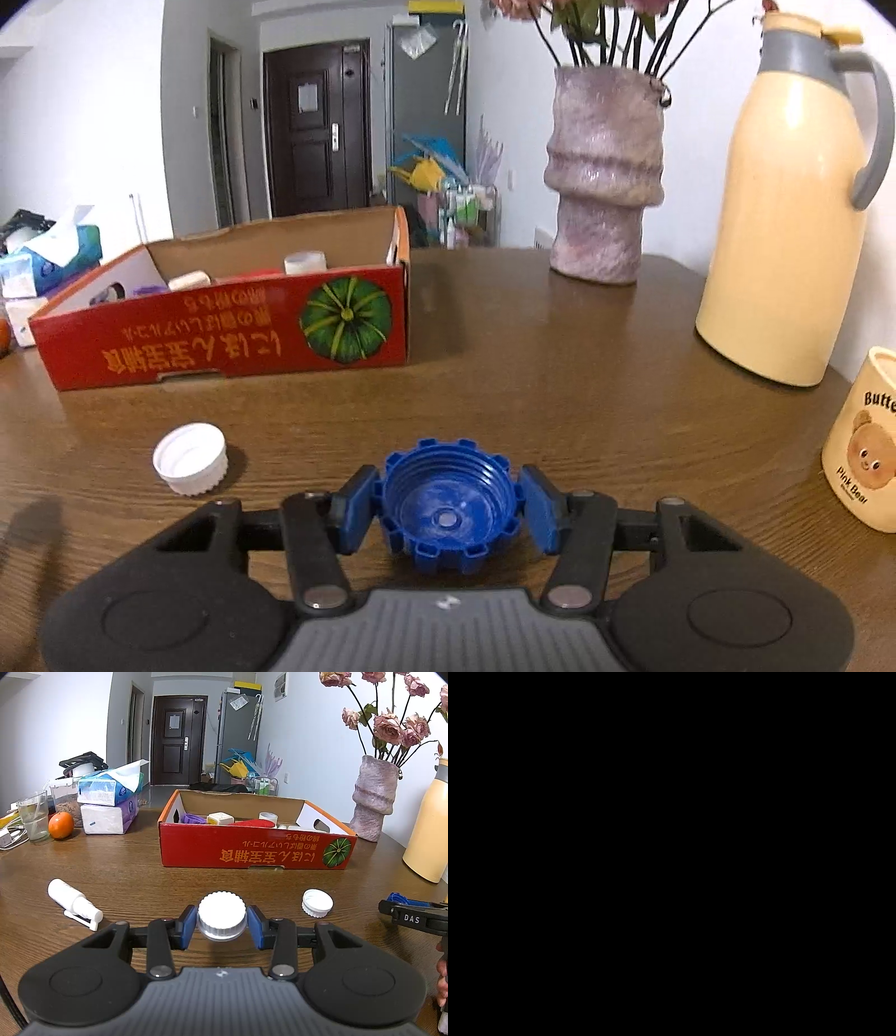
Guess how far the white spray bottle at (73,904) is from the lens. 0.19 meters
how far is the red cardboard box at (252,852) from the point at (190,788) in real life 1.24 meters
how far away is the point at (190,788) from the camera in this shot 1.42 meters
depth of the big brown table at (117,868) 0.30 meters
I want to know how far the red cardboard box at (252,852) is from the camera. 0.31 meters
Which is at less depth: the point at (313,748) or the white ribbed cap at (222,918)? The white ribbed cap at (222,918)
